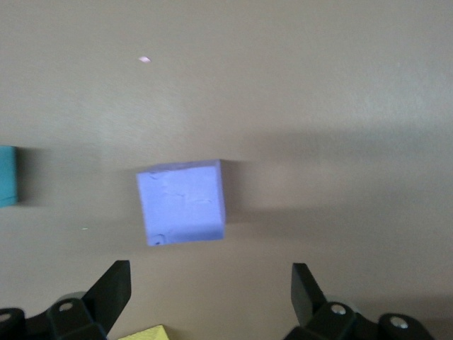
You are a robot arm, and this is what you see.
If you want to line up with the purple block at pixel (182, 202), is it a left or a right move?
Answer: left
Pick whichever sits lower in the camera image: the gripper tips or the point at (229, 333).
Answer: the point at (229, 333)
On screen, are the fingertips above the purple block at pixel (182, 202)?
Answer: no
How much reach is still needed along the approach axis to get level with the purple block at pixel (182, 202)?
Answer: 5.4 cm
